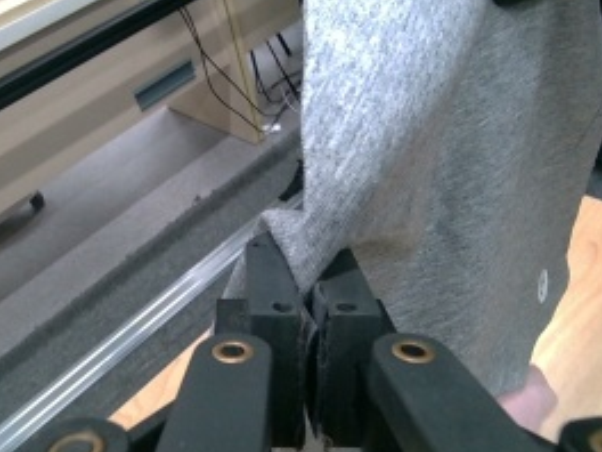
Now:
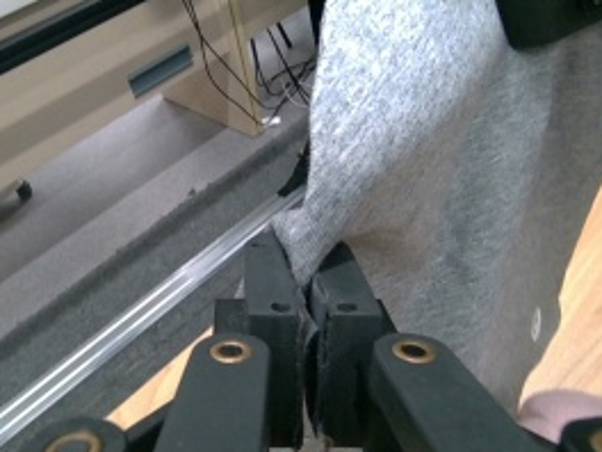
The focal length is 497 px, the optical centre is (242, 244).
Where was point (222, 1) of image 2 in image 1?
[221, 16]
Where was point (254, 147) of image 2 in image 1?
[255, 153]
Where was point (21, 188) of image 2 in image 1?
[34, 198]
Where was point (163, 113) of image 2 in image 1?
[168, 122]
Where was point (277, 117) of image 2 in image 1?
[277, 124]
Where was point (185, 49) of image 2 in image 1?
[188, 63]
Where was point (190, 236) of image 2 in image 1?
[196, 241]
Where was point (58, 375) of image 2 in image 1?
[74, 375]
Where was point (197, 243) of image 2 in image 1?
[203, 247]
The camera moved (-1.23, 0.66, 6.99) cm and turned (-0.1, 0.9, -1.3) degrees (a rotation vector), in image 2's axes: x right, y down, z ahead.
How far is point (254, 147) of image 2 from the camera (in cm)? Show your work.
Match in image 1: (255, 153)
Lens distortion: small
Without the rotation = (255, 153) rotated by (0.1, -0.9, 1.3) degrees = (249, 152)
Disparity in x = 249 − 254 = -5 px, too small to triangulate
Depth ≈ 165.9 cm
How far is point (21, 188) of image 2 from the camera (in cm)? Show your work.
Match in image 1: (34, 198)
Lens distortion: small
Without the rotation = (34, 198) rotated by (0.1, -0.9, 1.3) degrees = (26, 192)
Disparity in x = 26 − 21 = 5 px, too small to triangulate
Depth ≈ 171.2 cm
